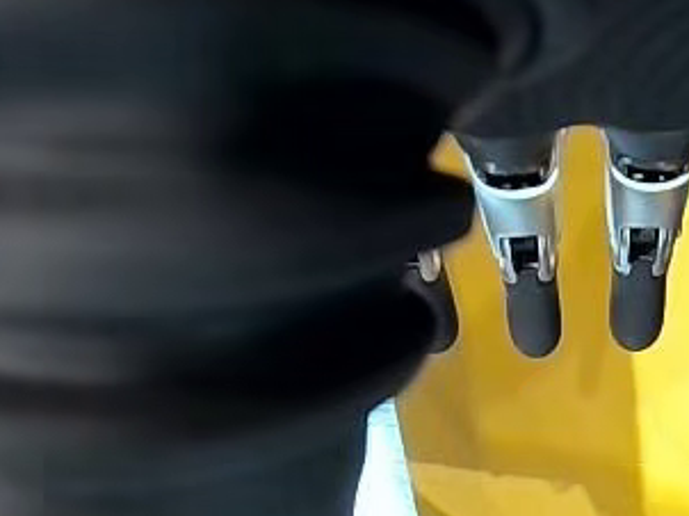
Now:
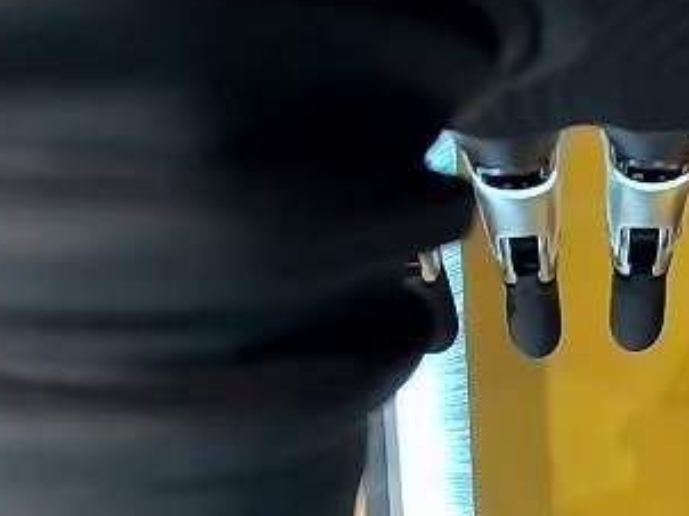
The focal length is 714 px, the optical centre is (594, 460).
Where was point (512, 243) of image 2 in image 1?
on the gripper
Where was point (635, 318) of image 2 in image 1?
on the gripper
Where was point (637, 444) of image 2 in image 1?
hidden
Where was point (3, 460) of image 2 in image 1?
on the gripper
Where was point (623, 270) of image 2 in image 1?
on the gripper
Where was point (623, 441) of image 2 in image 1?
hidden
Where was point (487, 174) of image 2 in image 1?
on the gripper
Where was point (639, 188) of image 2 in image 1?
on the gripper
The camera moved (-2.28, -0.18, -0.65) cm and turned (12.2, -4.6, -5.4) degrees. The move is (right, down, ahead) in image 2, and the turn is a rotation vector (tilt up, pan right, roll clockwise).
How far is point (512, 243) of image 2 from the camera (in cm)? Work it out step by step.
Same point in image 1: it moves with the camera, so can't triangulate
Estimated depth ≈ 15.5 cm
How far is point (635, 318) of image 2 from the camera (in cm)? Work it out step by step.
Same point in image 1: it moves with the camera, so can't triangulate
Estimated depth ≈ 18.6 cm
